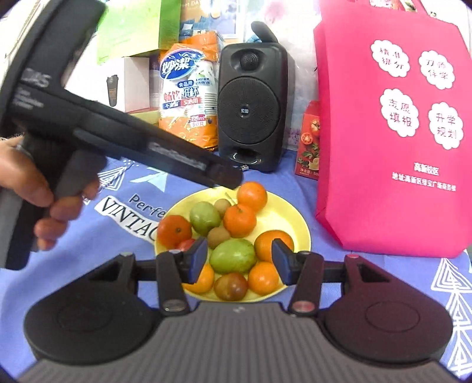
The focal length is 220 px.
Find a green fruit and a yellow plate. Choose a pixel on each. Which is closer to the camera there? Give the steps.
Green fruit: at (235, 255), depth: about 20.9 cm
Yellow plate: at (279, 214), depth: about 29.7 cm
Compare the depths: 20.9 < 29.7
Closer to the camera: green fruit
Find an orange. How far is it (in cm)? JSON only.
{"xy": [262, 278], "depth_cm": 19.5}
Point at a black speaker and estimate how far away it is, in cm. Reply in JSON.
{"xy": [256, 81], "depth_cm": 32.9}
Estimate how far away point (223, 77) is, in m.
0.354
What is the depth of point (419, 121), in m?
0.220
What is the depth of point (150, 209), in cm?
31.6
